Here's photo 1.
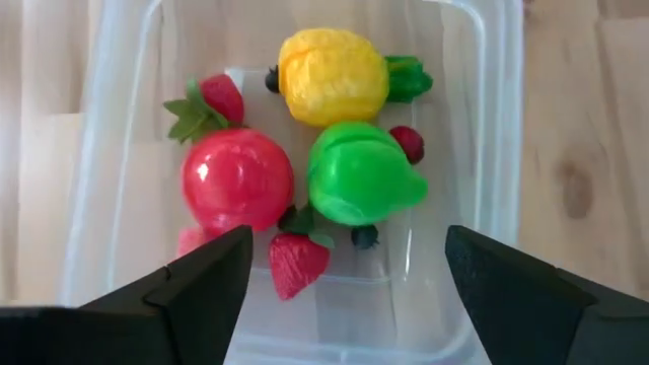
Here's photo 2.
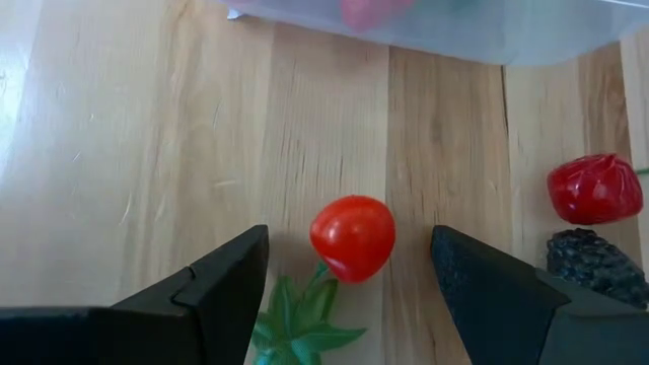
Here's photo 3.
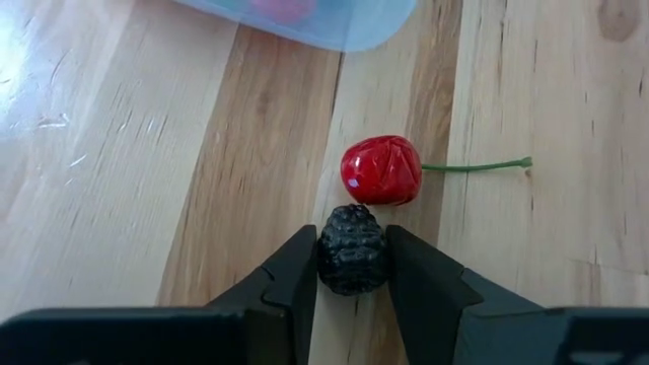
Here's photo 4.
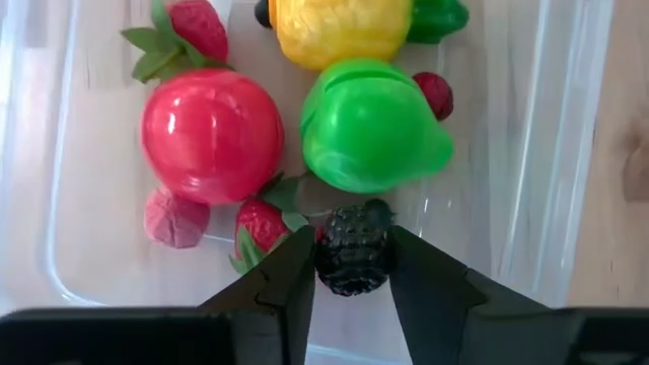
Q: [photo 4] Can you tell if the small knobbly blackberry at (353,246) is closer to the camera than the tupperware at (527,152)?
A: yes
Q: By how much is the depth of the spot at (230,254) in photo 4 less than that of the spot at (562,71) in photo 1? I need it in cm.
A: 3.1 cm
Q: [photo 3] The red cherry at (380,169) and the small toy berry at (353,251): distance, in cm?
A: 2.6 cm
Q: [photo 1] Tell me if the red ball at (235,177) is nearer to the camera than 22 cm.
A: yes
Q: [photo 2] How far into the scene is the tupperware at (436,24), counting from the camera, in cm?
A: 12.6 cm
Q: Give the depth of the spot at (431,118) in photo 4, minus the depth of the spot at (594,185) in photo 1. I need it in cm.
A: -6.5 cm
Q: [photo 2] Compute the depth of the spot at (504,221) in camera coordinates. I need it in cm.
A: 11.3 cm
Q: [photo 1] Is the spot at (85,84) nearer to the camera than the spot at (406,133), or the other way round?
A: the spot at (406,133)
